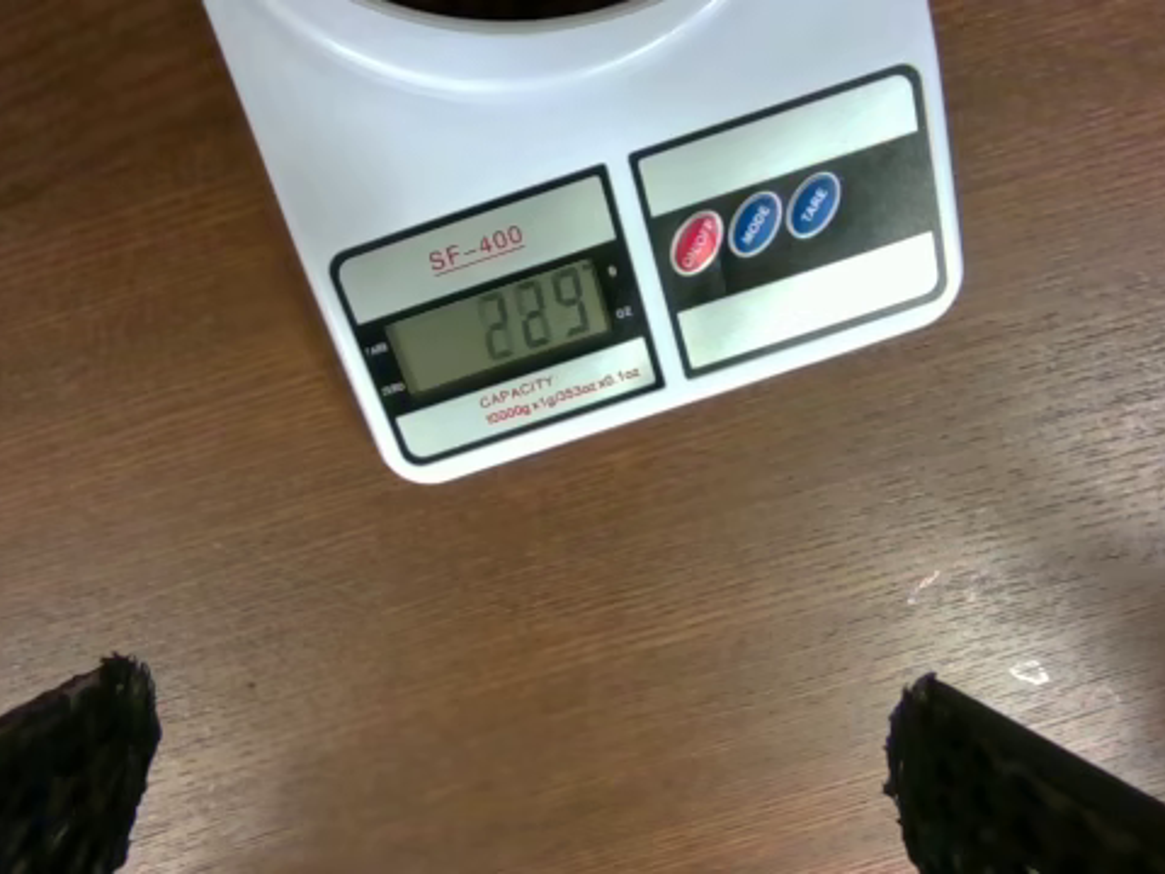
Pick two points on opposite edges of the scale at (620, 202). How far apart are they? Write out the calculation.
Physical size: about 15.9 cm
Edge pixels: (294, 241), (959, 241)
Apparent size = 959 - 294 = 665 px
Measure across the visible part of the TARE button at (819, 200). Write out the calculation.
Physical size: about 1.5 cm
Edge pixels: (791, 229), (839, 181)
Apparent size = sqrt((839 - 791)^2 + (229 - 181)^2) = 68 px
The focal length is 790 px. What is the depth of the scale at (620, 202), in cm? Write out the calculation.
Depth = focal length * physical size / apparent size = 790 * 15.9 / 665 = 18.9 cm
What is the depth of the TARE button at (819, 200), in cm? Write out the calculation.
Depth = focal length * physical size / apparent size = 790 * 1.5 / 68 = 17.4 cm
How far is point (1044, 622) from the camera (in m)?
0.232
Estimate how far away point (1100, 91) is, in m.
0.201
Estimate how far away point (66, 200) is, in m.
0.199
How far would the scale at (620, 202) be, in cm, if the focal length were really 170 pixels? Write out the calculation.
Depth = focal length * physical size / apparent size = 170 * 15.9 / 665 = 4.1 cm
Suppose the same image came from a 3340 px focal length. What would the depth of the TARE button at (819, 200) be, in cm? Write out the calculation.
Depth = focal length * physical size / apparent size = 3340 * 1.5 / 68 = 73.7 cm
